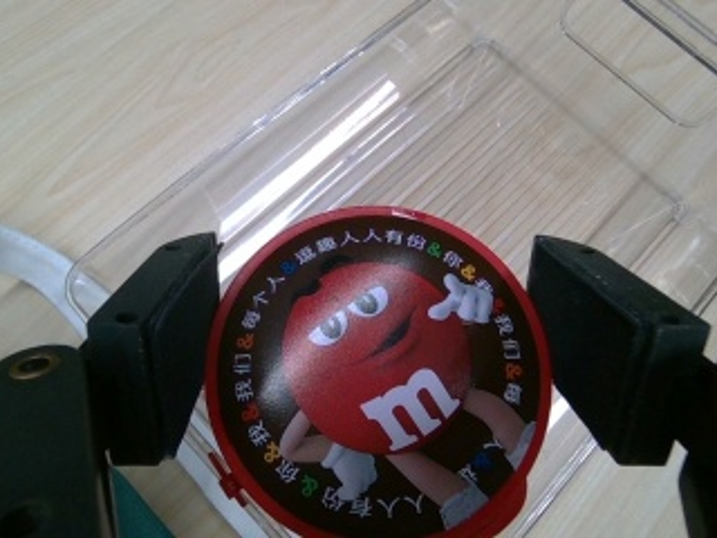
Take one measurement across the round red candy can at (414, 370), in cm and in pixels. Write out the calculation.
Real size ≈ 5.4 cm
Edge pixels: (209, 370), (547, 370)
Apparent size = 547 − 209 = 338 px
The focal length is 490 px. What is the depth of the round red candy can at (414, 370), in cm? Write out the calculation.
Depth = focal length × real size / apparent size = 490 × 5.4 / 338 = 7.8 cm
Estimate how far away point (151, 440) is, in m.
0.072
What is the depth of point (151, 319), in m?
0.071
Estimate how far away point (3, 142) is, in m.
0.256
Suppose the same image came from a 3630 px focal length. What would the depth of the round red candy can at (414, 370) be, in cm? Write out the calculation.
Depth = focal length × real size / apparent size = 3630 × 5.4 / 338 = 58.0 cm
